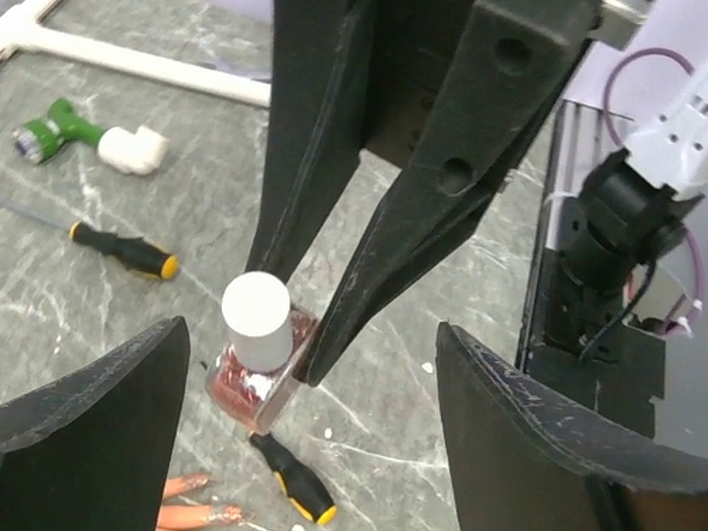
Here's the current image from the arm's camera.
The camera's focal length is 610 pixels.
What distance separates the longer screwdriver located at (110, 249) from the camera?
Answer:
52.5 centimetres
Estimate the distance between the camera and the nails located at (233, 516).
Answer:
41.3 centimetres
Find out if the point at (441, 452) is farther than 40 centimetres from the camera
Answer:
Yes
The point at (314, 516) — depth?
Answer:
41.7 centimetres
Are the camera and the point at (549, 489) separated by more than 3.2 centimetres?
Answer:
Yes
Camera distance of the point at (130, 288)?
Answer:
52.7 centimetres
Quick one: depth of the point at (177, 4)?
Answer:
80.3 centimetres
Does the point at (174, 174) sit beyond the 40 centimetres mark from the camera?
Answer:
Yes
